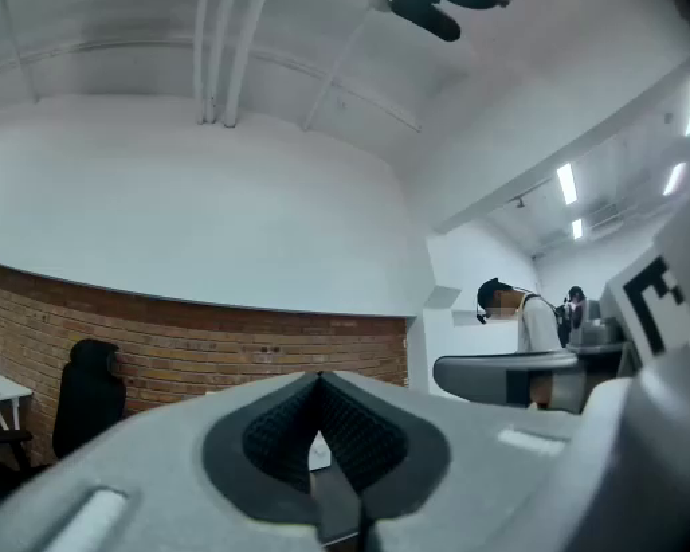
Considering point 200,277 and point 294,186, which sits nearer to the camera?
point 200,277

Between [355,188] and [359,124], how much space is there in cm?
71.7

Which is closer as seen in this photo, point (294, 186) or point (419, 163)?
point (294, 186)

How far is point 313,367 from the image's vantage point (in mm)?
1198

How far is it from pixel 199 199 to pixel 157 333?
2.665 feet

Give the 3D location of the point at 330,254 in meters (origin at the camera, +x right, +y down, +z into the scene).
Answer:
(-0.094, -0.146, 1.356)

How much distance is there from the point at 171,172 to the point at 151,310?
2.837ft

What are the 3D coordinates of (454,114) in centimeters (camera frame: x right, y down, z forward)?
(105.9, -148.9, 150.1)

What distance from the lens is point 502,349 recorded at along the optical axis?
226.3 cm

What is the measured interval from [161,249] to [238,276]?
44.8cm

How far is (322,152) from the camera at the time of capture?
1.659 meters

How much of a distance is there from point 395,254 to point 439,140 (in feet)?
4.021

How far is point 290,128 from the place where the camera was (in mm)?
1561

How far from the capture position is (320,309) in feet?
3.917

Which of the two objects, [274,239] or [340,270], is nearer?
[274,239]

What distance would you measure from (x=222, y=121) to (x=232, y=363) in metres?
1.802

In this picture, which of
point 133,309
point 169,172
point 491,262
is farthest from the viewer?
point 491,262

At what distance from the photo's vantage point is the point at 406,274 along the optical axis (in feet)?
5.564

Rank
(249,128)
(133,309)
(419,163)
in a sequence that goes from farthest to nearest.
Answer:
(419,163)
(249,128)
(133,309)

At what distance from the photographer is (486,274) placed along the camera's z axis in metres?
2.426

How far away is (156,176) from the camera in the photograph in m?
0.860

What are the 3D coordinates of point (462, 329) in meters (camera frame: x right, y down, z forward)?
(1.147, 0.516, 1.825)

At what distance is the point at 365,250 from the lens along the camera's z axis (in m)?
1.533
